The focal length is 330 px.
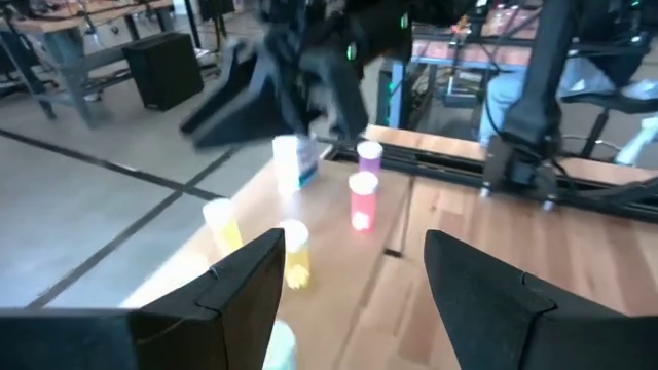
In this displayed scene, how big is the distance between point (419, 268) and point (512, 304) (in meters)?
0.453

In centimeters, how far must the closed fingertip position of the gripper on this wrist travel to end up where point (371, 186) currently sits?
21.8

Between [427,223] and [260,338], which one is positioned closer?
[260,338]

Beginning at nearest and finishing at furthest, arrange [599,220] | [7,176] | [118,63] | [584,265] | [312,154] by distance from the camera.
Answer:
[312,154] → [584,265] → [599,220] → [7,176] → [118,63]

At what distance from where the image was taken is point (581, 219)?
56.3cm

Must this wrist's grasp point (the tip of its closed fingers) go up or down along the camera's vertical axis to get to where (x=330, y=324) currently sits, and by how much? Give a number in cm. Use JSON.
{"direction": "down", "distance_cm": 9.2}

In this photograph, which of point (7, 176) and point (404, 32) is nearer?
point (404, 32)

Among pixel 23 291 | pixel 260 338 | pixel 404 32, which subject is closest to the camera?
pixel 260 338

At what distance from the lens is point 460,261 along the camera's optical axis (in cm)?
8.4

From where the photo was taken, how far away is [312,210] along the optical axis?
1.270ft

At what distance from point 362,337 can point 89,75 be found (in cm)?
359.8

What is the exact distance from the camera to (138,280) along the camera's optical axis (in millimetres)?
1506

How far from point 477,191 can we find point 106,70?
3.715m

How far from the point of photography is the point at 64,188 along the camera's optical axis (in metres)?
2.099

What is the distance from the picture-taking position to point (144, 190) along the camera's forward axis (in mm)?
2044

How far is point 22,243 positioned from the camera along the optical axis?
1725mm

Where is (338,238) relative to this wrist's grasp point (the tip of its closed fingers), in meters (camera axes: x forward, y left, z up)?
(0.239, 0.003, -0.034)

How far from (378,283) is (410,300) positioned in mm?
50

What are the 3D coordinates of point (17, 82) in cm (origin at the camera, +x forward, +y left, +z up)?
(301.5, 286.5, 96.2)

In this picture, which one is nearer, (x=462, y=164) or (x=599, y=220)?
(x=599, y=220)

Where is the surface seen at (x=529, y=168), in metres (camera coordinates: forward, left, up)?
(0.586, -0.351, 0.035)

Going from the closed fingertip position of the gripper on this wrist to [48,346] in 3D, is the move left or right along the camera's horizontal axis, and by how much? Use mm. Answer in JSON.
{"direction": "left", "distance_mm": 39}

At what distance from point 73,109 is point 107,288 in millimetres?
2439

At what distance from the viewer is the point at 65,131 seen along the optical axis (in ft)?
8.969

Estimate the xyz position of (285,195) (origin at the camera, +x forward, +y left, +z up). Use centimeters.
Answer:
(41.1, 5.7, -1.0)

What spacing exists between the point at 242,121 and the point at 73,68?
326.0cm

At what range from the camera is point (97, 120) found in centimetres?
285.9
